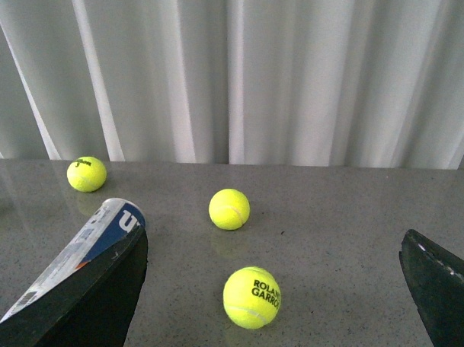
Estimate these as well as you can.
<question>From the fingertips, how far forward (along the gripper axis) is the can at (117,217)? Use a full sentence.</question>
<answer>Only counting the approach direction, the can at (117,217) is forward of the fingertip plane by 0.249m.</answer>
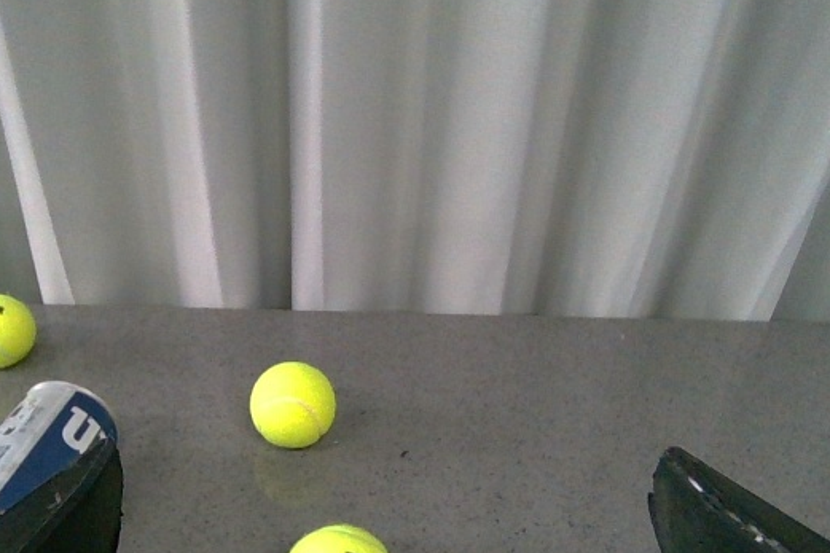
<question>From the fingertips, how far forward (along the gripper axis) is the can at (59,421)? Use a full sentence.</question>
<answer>Only counting the approach direction, the can at (59,421) is forward of the fingertip plane by 0.251m.</answer>
